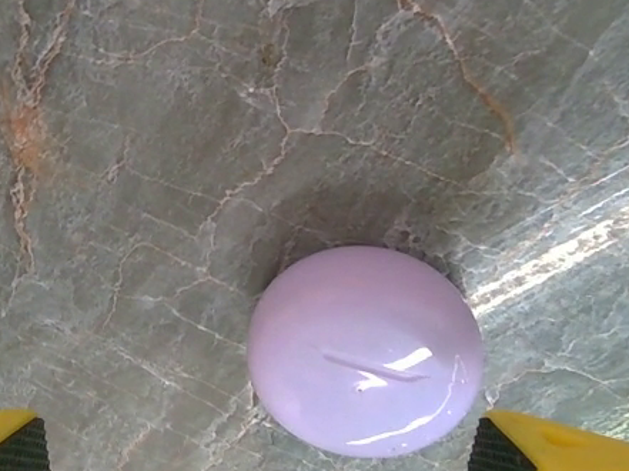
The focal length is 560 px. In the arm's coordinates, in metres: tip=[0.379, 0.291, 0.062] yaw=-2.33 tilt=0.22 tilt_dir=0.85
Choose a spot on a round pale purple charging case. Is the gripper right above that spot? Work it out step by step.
Round pale purple charging case: pixel (367, 343)
Going straight down, the gripper lands at: (279, 359)
Error right in the image ≈ 0.017 m
Error up in the image ≈ 0.007 m
Image right, in the arm's axes = (cos(yaw), sin(yaw)) = (cos(-2.33), sin(-2.33)) = (-0.688, -0.725)
Image up, in the arm's axes = (-sin(yaw), cos(yaw)) = (0.725, -0.688)
Move = error right * image right + error up * image up = 0.017 * (-0.688, -0.725) + 0.007 * (0.725, -0.688) = (-0.007, -0.017) m
New position = tip + move = (0.379, 0.291) + (-0.007, -0.017) = (0.372, 0.274) m
Distance to move = sqrt((-0.007)^2 + (-0.017)^2) = 0.018 m
Lined up (within 0.02 m)? 0.018 < 0.02, so yes
